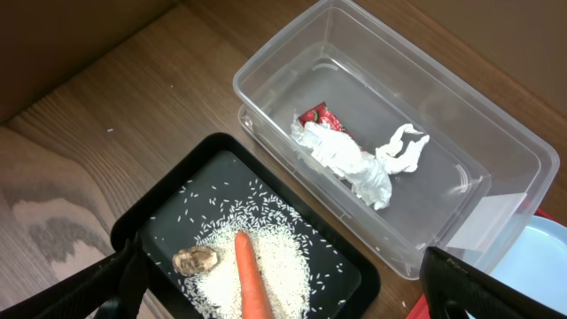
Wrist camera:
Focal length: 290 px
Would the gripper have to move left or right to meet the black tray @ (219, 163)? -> left
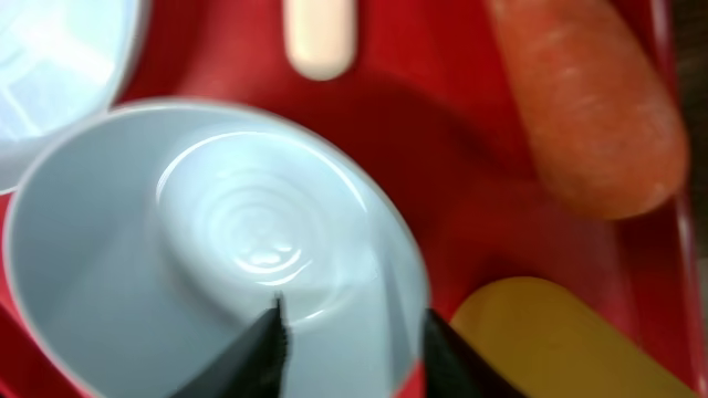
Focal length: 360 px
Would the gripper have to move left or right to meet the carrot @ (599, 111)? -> right
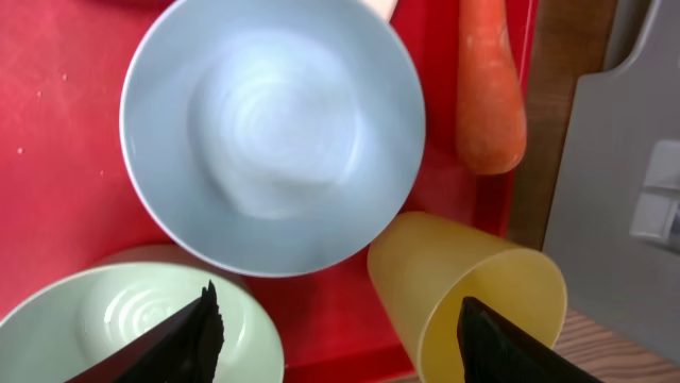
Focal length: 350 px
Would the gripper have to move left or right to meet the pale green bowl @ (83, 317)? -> left
